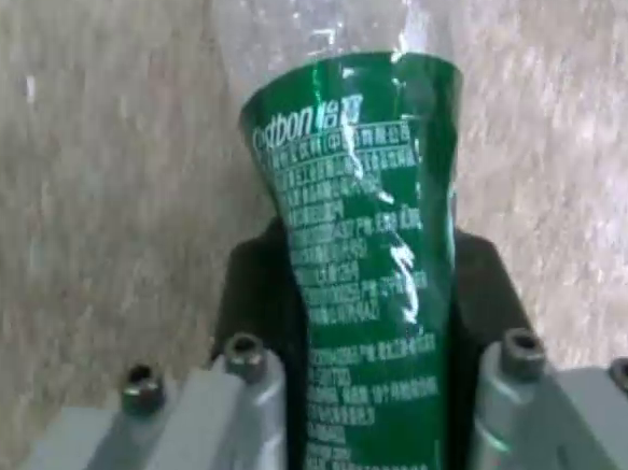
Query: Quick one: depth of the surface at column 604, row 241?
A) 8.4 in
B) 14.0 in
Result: A) 8.4 in
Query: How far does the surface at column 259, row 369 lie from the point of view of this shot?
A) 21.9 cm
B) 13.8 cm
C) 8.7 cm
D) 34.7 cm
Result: C) 8.7 cm
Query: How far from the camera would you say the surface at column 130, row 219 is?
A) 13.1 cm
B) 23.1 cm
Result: A) 13.1 cm
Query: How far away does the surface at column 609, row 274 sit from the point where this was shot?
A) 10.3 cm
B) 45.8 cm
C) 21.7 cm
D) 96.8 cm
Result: C) 21.7 cm
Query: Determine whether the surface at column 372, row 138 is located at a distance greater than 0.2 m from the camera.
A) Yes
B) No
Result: B) No
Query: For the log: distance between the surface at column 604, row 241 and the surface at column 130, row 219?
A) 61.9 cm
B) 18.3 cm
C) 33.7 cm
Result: B) 18.3 cm
